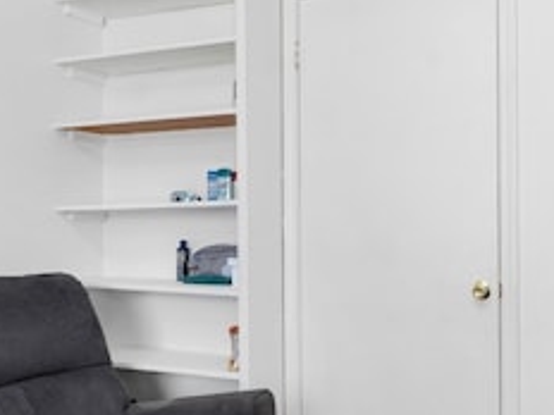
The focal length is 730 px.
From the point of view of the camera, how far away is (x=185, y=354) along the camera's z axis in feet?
9.82

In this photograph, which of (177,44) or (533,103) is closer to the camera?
(533,103)

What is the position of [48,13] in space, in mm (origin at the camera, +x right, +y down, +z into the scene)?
(-888, -762, 2994)

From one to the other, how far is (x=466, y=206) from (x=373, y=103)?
1.66 feet

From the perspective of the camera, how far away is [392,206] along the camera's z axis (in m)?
2.61

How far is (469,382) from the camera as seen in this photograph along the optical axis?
2478 mm

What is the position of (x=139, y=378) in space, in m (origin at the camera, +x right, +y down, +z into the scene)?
(-0.56, 0.71, 3.04)

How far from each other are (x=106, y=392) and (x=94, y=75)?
1475 millimetres

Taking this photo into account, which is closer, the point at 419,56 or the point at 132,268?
the point at 419,56

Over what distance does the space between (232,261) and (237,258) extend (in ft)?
0.33

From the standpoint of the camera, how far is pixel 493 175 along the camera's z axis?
2451 mm

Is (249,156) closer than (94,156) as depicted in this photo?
Yes

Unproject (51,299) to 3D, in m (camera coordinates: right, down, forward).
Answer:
(-0.71, 0.30, 2.36)

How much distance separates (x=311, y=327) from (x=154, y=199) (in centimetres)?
91

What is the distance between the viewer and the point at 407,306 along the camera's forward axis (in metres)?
2.58

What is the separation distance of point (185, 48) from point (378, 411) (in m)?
1.53

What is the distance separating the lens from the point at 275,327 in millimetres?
2739

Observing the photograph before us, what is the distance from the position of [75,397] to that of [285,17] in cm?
157

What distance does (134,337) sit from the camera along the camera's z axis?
125 inches

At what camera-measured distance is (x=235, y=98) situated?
2784mm

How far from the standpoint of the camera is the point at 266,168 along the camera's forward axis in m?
2.70
